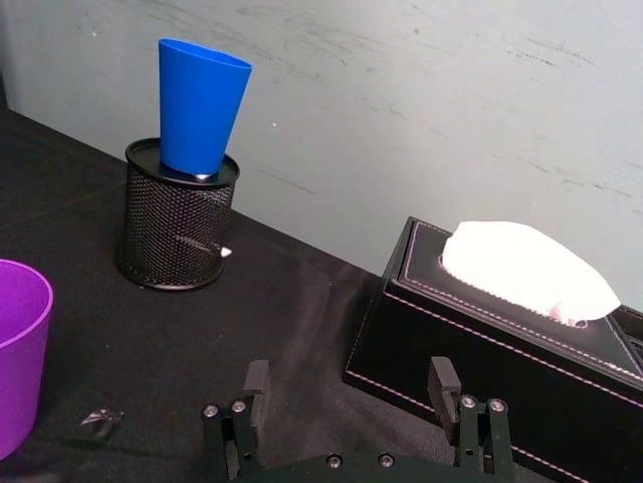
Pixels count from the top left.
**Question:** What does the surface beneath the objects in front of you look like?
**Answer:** Black, cloth-like surface

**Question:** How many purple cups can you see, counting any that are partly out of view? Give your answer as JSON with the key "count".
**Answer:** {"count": 1}

**Question:** please estimate depth for the spot at [98, 419]
(Unit: cm)
**Answer:** 21.2cm

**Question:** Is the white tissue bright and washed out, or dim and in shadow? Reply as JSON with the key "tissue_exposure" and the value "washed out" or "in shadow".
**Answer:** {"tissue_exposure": "washed out"}

**Question:** What's the range from the camera to the surface at [164, 249]? (Unit: cm)
**Answer:** 29.5cm

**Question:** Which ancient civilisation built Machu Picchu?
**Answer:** The Inca

